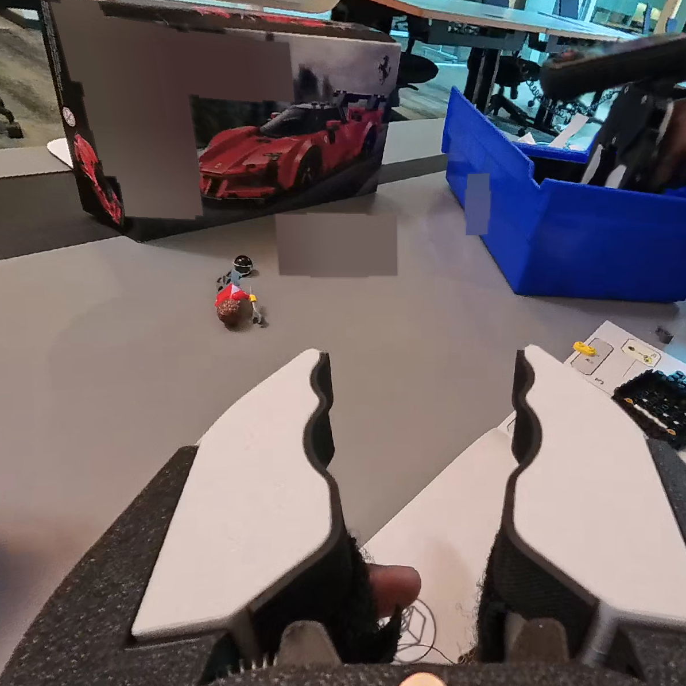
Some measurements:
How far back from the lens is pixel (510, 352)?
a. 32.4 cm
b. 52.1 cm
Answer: a
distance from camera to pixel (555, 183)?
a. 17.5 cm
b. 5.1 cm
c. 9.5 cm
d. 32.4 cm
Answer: d
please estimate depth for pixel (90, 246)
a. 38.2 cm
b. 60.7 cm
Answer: a
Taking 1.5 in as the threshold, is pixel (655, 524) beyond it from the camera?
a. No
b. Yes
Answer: b
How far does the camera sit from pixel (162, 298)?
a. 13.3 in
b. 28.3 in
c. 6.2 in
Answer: a
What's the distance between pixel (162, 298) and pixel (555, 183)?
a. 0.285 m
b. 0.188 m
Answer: a
